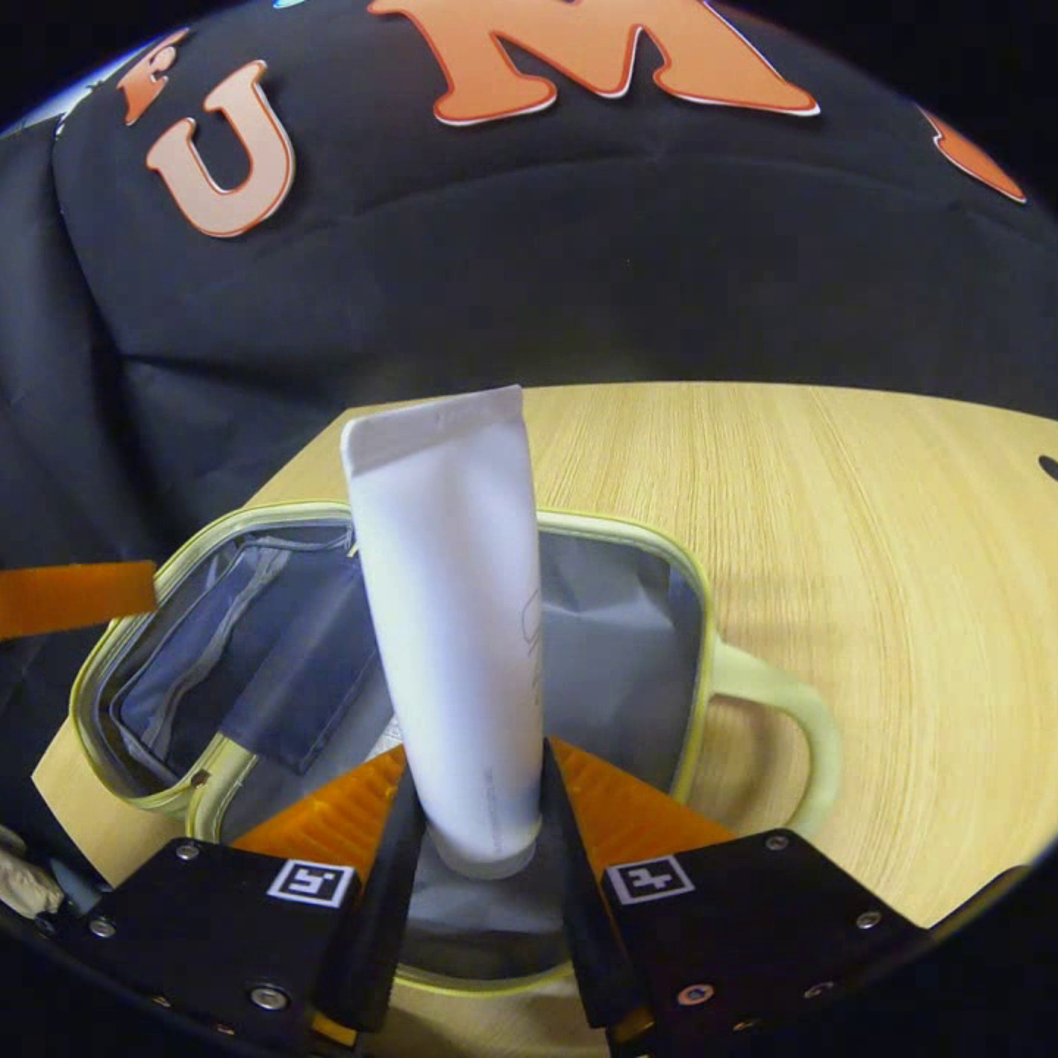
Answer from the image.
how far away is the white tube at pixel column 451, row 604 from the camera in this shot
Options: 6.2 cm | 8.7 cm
8.7 cm
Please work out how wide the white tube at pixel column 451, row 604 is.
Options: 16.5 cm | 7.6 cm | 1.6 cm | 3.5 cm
3.5 cm
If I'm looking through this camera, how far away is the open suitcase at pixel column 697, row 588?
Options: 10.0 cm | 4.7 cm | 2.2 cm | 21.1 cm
21.1 cm
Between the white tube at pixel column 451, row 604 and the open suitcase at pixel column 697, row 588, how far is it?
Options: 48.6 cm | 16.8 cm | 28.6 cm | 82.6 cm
16.8 cm
